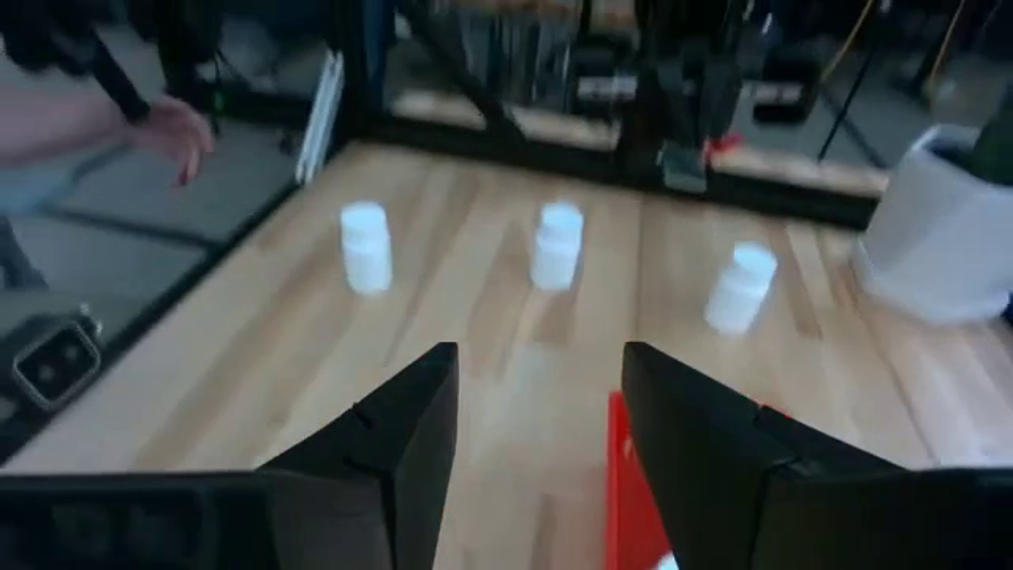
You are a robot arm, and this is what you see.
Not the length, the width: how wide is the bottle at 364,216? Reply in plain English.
That'd be about 3.7cm.

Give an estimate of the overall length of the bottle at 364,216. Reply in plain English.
I'd say 7.7cm.

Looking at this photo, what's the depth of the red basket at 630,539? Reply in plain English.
Around 29.7cm.

